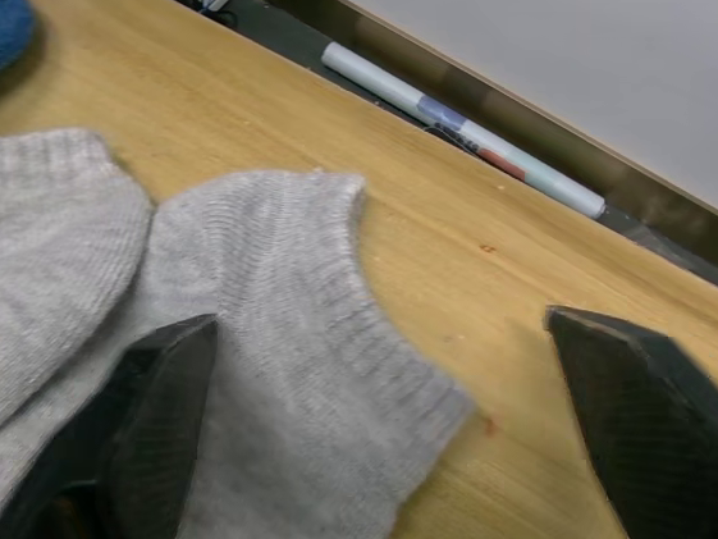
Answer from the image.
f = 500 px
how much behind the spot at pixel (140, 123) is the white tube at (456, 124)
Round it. 76 cm
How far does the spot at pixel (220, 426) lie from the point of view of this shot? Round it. 10 cm
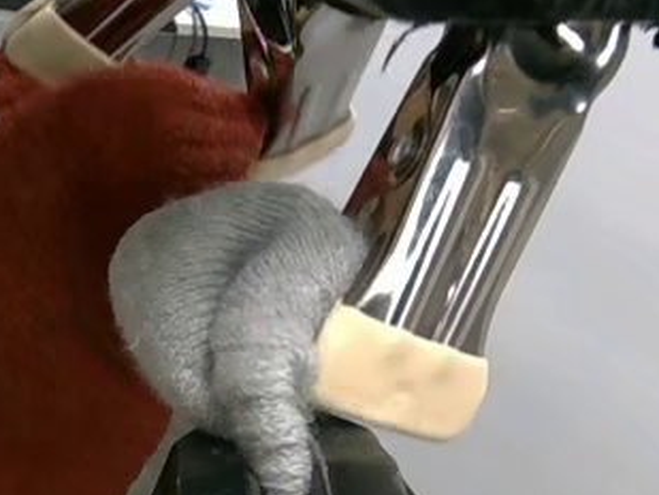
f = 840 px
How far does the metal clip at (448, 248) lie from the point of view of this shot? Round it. 9 cm
